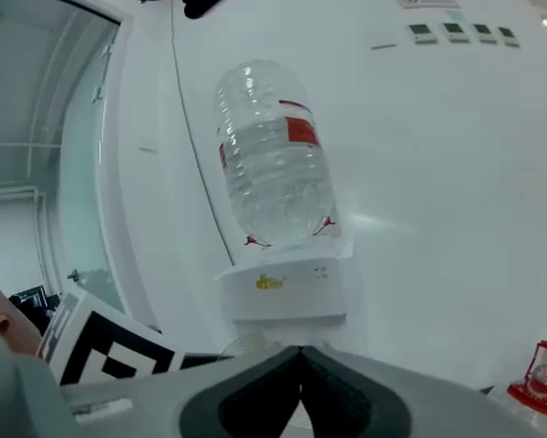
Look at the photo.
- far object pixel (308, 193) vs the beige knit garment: not in the image
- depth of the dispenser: 32 cm
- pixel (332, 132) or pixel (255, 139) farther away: pixel (332, 132)
